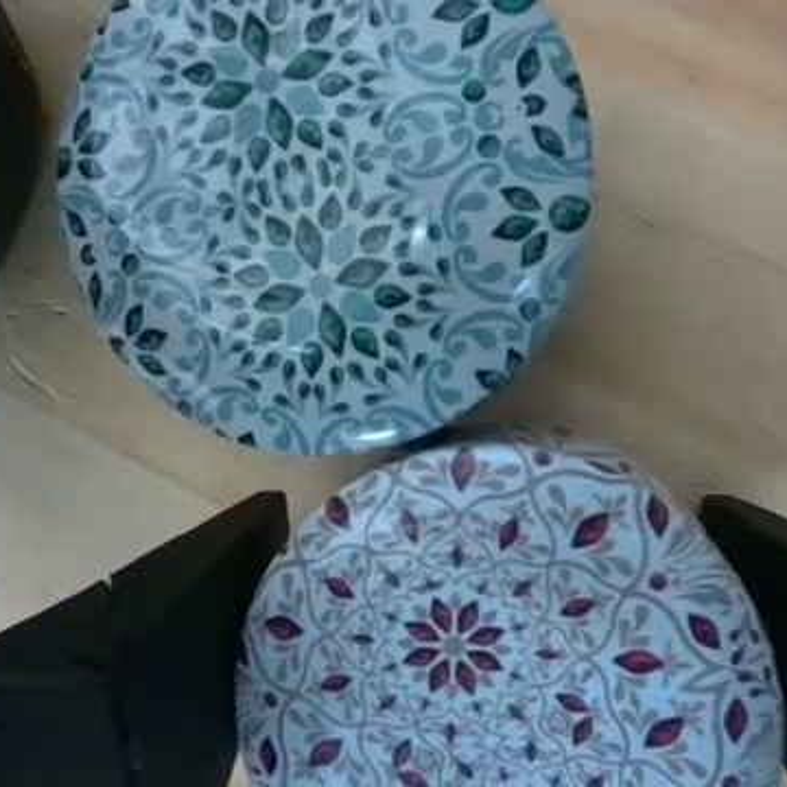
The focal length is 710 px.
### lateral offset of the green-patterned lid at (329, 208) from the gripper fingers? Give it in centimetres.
Left by 2.1 centimetres

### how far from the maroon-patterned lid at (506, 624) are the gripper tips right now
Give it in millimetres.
About 35 millimetres

